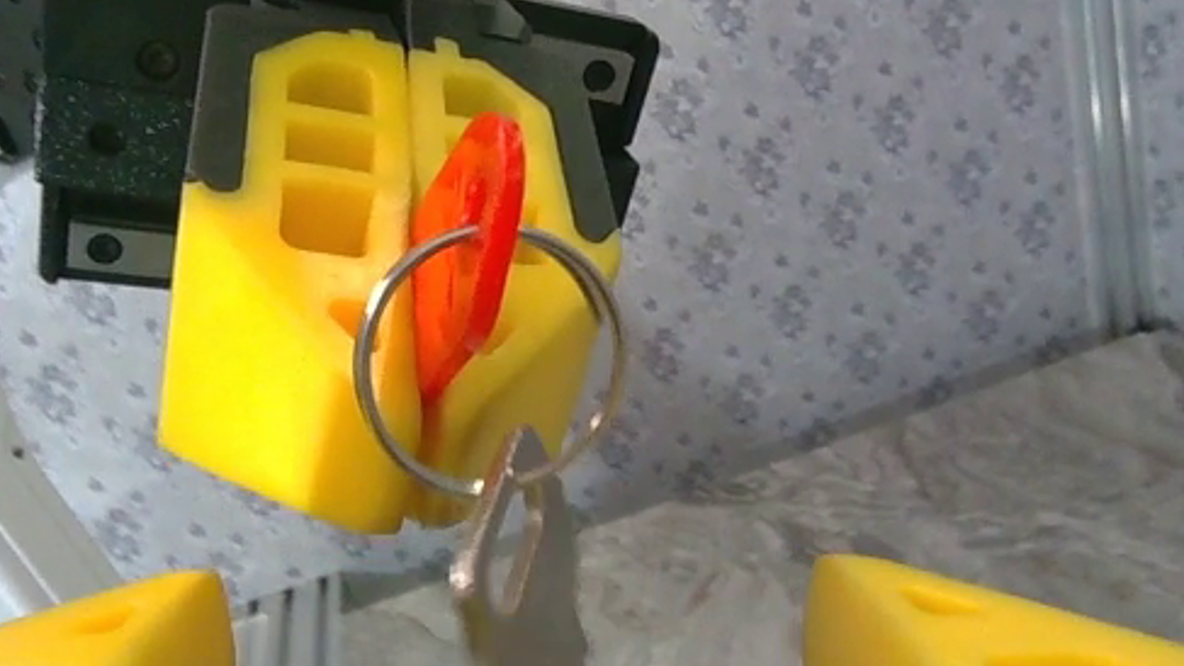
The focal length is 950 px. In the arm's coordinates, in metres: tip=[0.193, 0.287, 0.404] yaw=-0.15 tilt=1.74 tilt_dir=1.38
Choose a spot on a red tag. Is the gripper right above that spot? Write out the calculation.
Red tag: pixel (480, 185)
Where the gripper would land: (517, 608)
Offset right in the picture ≈ 0.007 m (measured parallel to the ground, though from here the point appears left of the landing spot)
Offset up in the picture ≈ 0.000 m
Picture right, in the arm's axes = (cos(yaw), sin(yaw)) = (cos(-0.15), sin(-0.15)) = (0.989, -0.149)
Picture up, in the arm's axes = (-sin(yaw), cos(yaw)) = (0.149, 0.989)
Move = offset right * picture right + offset up * picture up = 0.007 * (0.989, -0.149) + 0.000 * (0.149, 0.989) = (0.007, -0.001) m
Goal = tip + move = (0.193, 0.287) + (0.007, -0.001) = (0.200, 0.286) m
Length of the move = sqrt(0.007^2 + (-0.001)^2) = 0.007 m
Lined up (within 0.02 m)? 0.007 < 0.02, so yes
